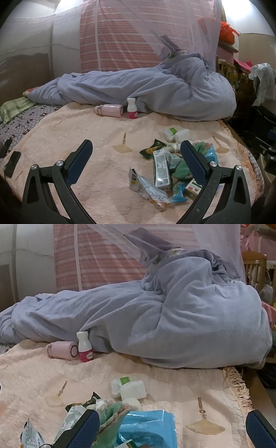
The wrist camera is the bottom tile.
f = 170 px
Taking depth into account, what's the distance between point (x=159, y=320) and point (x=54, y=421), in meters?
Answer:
approximately 0.361 m
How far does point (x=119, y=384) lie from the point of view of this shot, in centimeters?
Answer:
approximately 42.5 cm
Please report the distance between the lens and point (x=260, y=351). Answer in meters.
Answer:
approximately 0.353 m
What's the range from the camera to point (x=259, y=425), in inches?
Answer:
approximately 2.6 in
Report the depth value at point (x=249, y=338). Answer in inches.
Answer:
approximately 13.5 in
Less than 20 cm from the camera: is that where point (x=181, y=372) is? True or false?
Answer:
false
